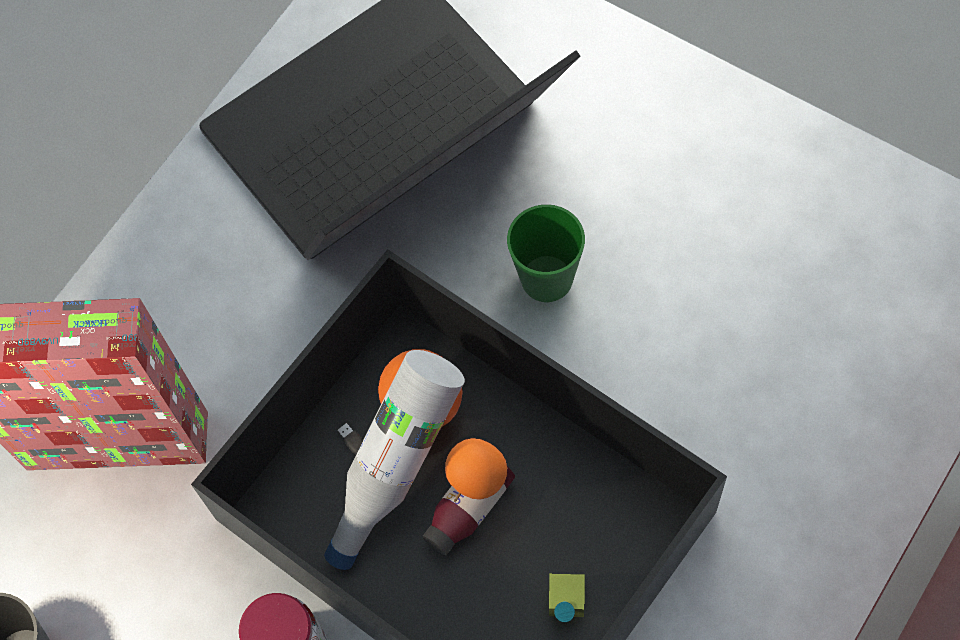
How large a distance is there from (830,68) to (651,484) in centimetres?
139.3

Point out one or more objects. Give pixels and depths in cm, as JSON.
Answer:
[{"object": "box", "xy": [94, 388], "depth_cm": 145.0}, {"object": "bottle", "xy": [394, 449], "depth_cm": 150.8}]

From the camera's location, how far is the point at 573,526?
1606 millimetres

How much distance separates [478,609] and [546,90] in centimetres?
58.9

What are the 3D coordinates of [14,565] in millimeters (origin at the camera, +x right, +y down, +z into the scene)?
(-465, 245, 1622)

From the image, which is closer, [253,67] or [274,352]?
[274,352]

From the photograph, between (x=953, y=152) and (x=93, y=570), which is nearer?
(x=93, y=570)

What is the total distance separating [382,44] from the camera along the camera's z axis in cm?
182.7

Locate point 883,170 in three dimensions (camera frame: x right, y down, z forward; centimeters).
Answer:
(43.5, -16.1, 174.7)

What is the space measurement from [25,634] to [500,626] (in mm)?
466

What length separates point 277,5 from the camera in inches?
114.44

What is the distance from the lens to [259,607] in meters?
1.483

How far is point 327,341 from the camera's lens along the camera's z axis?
1591 mm

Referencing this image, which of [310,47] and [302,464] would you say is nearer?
[302,464]

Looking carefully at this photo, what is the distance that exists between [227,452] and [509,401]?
0.986 ft

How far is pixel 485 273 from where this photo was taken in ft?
5.651

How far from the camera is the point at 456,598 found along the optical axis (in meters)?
1.584

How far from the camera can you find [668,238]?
1728mm
